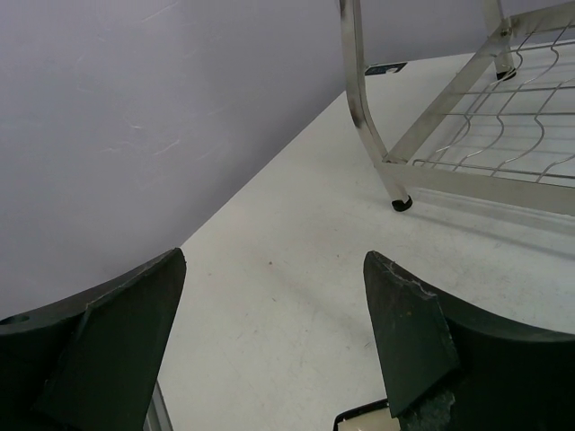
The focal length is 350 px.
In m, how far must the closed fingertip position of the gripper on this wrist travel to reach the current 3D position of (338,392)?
0.215

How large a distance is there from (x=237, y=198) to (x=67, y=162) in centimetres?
30.1

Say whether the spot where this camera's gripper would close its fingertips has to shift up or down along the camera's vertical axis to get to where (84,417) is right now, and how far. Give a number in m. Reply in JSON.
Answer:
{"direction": "down", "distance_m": 0.028}

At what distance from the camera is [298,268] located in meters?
0.451

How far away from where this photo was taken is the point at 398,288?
105mm

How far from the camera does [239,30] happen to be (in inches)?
26.63

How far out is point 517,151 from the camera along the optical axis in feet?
1.271

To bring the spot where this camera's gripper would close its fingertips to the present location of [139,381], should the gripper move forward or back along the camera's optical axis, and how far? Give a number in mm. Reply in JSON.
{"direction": "back", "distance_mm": 43}

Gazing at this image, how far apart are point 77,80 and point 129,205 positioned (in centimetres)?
22.8

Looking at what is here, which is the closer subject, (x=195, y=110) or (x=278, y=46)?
(x=195, y=110)

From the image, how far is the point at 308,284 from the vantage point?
424 mm

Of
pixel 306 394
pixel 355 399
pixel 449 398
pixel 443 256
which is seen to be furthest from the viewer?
pixel 443 256

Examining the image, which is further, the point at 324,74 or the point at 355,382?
the point at 324,74

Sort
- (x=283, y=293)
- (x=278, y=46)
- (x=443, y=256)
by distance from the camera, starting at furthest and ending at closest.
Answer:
(x=278, y=46) → (x=283, y=293) → (x=443, y=256)

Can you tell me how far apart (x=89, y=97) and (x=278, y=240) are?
0.404m

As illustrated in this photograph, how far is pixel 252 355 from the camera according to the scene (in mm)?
392

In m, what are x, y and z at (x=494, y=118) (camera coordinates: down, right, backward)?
(-0.130, 0.265, -0.446)

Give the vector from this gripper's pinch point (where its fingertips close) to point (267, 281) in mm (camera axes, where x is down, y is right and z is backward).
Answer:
(64, -21, -318)

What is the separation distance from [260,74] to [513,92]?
460 mm

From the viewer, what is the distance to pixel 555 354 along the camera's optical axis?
1.74 inches

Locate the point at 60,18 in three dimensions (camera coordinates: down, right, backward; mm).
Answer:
(-314, -353, -540)

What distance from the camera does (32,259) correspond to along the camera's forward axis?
2.009ft

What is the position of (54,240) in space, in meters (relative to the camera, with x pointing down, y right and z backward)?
(0.034, -0.416, -0.620)

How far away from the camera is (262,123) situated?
0.754m

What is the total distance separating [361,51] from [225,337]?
1.167ft

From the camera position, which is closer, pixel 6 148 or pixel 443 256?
pixel 443 256

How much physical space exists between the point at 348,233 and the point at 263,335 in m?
0.163
